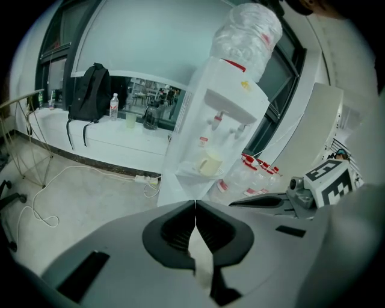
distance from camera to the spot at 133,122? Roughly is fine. about 57cm
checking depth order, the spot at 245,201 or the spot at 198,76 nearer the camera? the spot at 245,201
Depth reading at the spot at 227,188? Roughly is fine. about 70cm
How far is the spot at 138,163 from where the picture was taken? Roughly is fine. about 64cm
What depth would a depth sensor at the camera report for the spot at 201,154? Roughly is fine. about 39cm
